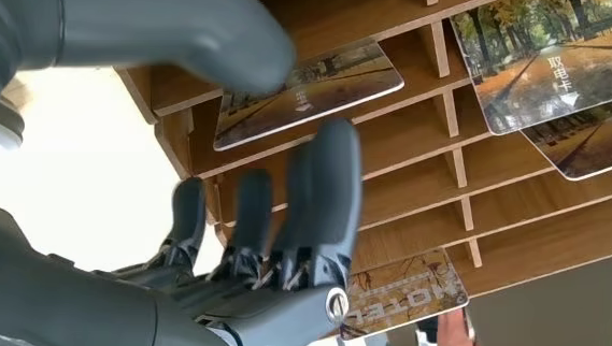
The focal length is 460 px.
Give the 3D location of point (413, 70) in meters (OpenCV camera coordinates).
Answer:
(0.039, -0.037, 0.175)

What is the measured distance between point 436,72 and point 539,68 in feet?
0.11

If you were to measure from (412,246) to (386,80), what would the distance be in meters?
0.11

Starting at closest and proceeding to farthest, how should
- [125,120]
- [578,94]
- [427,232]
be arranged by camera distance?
[578,94], [427,232], [125,120]

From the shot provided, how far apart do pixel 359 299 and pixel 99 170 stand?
206mm

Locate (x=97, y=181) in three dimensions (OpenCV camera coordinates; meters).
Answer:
(-0.147, 0.006, 0.323)

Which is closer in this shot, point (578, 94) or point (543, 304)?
point (578, 94)

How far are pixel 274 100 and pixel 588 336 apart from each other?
10.84 inches

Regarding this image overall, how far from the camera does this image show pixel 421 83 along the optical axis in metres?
0.17

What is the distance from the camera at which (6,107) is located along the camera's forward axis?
24.0 centimetres

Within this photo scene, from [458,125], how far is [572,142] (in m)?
0.04

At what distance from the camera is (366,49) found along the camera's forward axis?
0.15 metres

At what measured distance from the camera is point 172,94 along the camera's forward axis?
0.16m

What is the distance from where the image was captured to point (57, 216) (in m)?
0.34

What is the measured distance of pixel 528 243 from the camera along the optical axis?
0.23m

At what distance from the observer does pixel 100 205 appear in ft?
1.14

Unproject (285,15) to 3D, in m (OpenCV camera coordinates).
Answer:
(-0.008, -0.057, 0.174)

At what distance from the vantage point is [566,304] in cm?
31.8

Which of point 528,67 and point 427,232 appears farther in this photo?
point 427,232

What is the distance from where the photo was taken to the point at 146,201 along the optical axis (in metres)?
0.36

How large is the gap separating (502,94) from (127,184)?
0.865ft

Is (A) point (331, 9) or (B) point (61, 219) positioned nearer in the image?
(A) point (331, 9)

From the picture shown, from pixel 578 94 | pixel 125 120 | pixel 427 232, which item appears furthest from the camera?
pixel 125 120
